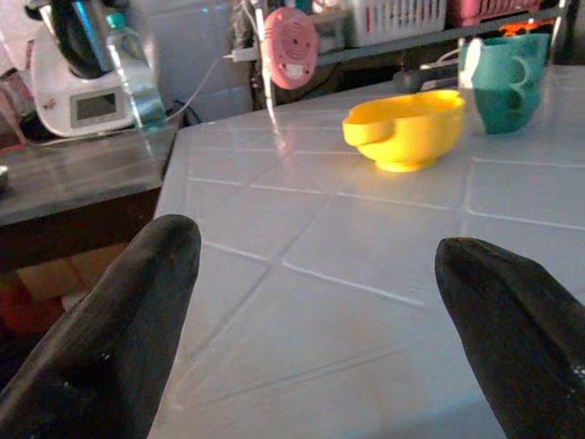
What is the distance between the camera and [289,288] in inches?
8.62

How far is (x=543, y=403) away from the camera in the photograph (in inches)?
2.43

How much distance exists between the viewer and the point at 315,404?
0.147 m

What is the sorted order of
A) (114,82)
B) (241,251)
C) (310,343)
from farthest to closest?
(114,82) > (241,251) > (310,343)

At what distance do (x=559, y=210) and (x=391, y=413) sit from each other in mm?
194

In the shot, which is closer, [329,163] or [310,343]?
[310,343]

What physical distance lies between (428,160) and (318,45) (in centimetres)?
57.3

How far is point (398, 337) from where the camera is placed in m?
0.174

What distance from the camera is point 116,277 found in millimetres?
69

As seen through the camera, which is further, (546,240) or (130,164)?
(130,164)

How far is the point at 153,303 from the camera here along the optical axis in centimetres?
6.9

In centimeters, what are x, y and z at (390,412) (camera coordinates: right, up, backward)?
(3.6, -7.5, -13.9)

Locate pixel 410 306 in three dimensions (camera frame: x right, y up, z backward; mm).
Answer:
(59, -47, -191)

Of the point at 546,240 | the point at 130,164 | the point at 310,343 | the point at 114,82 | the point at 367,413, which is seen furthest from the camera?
the point at 114,82

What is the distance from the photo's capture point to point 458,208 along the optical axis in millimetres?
272

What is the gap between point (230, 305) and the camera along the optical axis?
21.2cm

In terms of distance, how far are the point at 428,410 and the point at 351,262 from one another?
0.344 ft

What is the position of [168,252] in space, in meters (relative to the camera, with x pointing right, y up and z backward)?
(-0.028, -0.008, -0.081)

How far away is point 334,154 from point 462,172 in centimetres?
15.1

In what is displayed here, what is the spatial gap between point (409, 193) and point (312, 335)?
0.171 meters

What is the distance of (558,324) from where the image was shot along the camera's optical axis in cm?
6.1

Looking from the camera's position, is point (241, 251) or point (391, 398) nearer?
point (391, 398)

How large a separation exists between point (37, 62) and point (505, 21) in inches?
42.90
